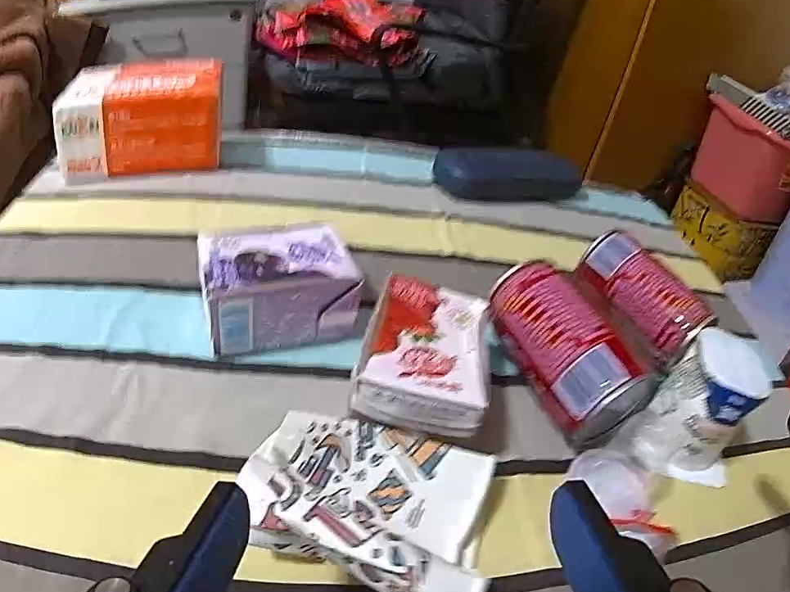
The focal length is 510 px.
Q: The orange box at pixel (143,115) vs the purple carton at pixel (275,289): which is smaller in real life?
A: The purple carton
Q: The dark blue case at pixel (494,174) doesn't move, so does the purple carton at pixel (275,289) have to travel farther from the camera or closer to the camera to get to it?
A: Farther
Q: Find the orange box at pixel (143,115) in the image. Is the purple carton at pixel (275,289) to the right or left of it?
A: Right
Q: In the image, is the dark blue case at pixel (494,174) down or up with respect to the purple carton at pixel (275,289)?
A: Up
